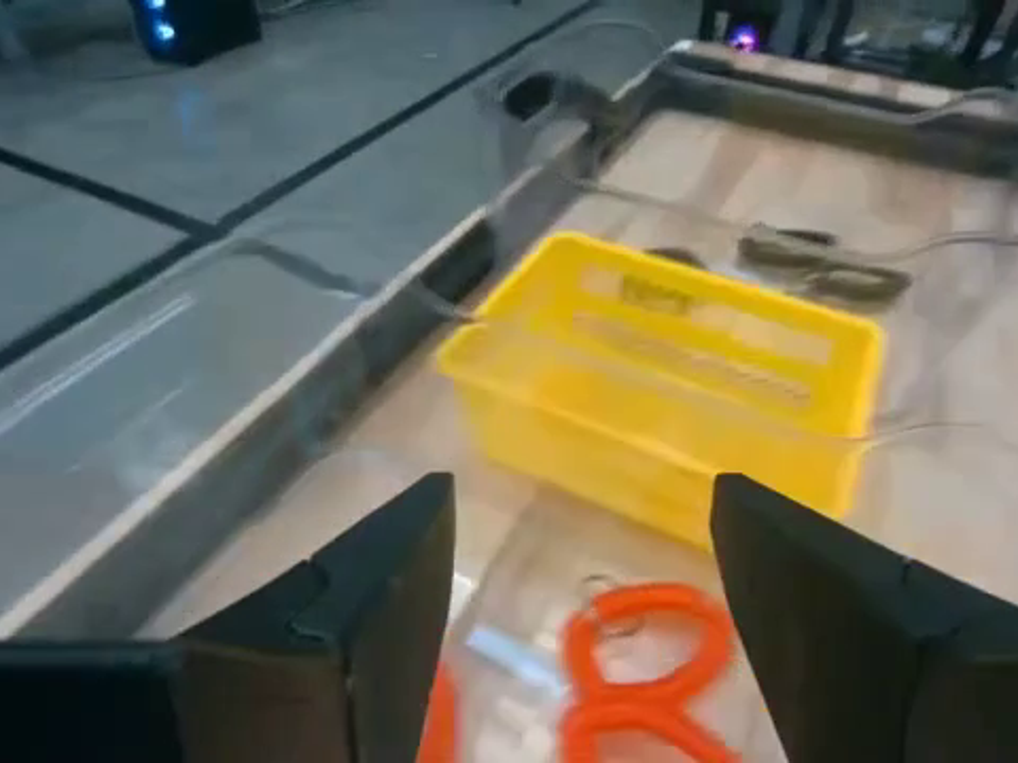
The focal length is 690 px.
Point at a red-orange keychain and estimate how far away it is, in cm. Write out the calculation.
Position in the image: (641, 706)
Edge pixels: (569, 672), (722, 672)
Span in pixels = 722 - 569 = 153 px
Actual span ~ 5.4 cm
Distance from the camera = focal length * actual span / span in pixels = 690 * 5.4 / 153 = 24.4 cm
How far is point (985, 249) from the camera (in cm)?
44.9
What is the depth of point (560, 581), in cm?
26.3
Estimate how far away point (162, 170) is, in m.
2.253
